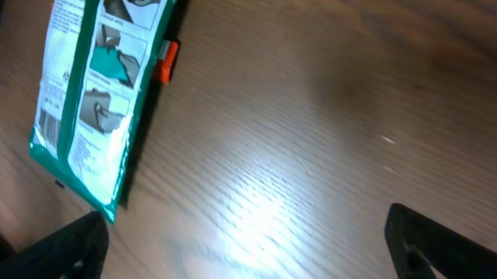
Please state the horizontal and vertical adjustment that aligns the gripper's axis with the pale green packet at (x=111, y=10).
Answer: Slide 10.2 cm to the left and 6.6 cm up.
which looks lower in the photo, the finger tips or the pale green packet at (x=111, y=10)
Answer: The finger tips are lower in the photo.
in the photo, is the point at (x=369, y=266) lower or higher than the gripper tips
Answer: In the photo, the point at (x=369, y=266) appears lower than the gripper tips.
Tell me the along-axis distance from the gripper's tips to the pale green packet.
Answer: The pale green packet: 16.5 cm.
